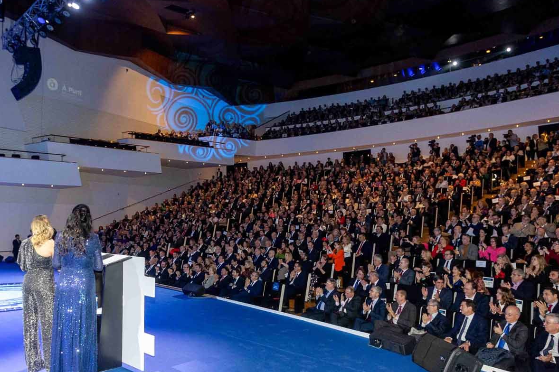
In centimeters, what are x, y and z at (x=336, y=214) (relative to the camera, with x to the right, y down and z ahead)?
(135, 69, 1156)

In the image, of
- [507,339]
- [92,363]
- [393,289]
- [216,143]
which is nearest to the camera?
[92,363]

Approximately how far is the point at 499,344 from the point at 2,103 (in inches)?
640

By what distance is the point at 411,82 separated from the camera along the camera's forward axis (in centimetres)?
2211

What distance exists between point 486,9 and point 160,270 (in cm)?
1483

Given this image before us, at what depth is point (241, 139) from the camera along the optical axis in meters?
22.2

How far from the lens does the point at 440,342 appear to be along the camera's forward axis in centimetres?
466

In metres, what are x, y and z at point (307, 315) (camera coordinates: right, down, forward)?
(0.39, 1.91, 6.95)

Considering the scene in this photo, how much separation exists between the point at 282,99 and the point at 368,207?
1587 cm

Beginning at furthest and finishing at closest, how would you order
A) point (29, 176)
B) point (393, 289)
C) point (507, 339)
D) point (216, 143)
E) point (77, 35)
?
point (216, 143) > point (77, 35) > point (29, 176) > point (393, 289) > point (507, 339)

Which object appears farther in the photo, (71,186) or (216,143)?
(216,143)

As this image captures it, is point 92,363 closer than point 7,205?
Yes

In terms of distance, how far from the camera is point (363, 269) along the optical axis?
298 inches

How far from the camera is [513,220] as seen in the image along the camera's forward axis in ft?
28.9

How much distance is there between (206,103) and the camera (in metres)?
23.9

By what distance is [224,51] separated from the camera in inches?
851

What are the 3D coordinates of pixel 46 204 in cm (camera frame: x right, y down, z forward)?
(-901, 73, 1728)

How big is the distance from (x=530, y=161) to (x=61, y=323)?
13.3m

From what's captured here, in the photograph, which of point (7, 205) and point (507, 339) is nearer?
point (507, 339)

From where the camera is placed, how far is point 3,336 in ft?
16.8

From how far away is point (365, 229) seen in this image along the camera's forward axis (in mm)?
10243

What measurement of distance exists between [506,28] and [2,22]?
1840 centimetres

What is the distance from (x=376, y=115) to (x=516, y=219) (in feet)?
38.6
